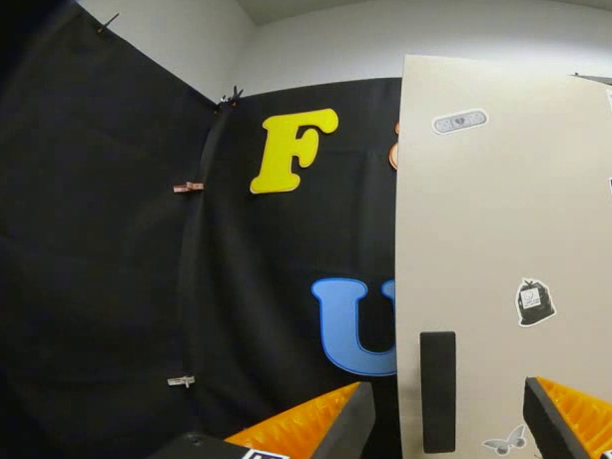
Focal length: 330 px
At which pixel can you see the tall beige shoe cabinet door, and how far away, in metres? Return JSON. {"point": [538, 252], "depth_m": 0.240}
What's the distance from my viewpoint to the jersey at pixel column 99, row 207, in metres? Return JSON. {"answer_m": null}
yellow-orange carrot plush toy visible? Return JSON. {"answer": false}
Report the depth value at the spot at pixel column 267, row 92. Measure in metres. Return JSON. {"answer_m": 1.069}
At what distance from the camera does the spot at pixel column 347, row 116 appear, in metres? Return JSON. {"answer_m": 0.909}
